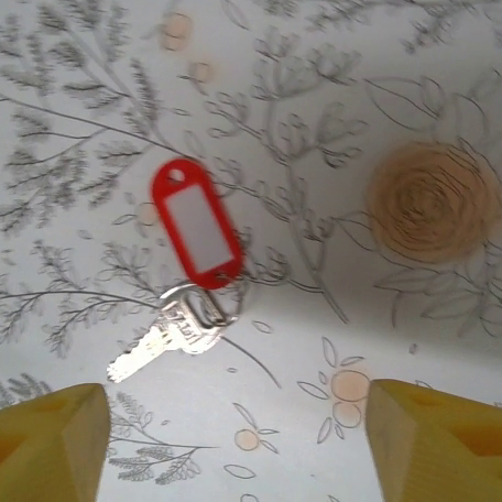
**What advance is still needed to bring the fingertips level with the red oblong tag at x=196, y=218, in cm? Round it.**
7 centimetres.

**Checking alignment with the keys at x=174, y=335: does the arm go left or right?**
Left.

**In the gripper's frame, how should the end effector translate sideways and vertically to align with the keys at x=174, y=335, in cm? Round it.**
2 centimetres to the left; 3 centimetres down.

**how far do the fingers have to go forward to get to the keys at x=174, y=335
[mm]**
60 millimetres.

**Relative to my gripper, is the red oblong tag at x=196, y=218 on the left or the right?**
Left.

